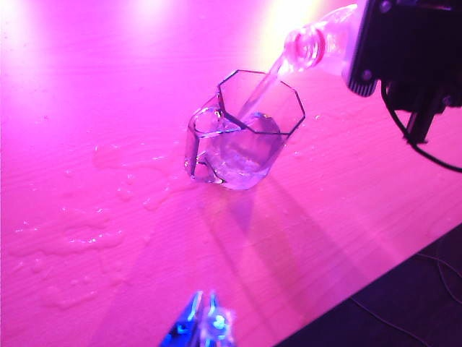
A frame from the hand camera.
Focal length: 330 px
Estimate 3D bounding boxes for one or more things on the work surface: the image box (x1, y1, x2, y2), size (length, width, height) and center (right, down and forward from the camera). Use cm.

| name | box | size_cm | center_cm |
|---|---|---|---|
| clear glass mug | [185, 70, 305, 189] | [9.7, 7.8, 10.2] | [0.8, -2.7, 32.2] |

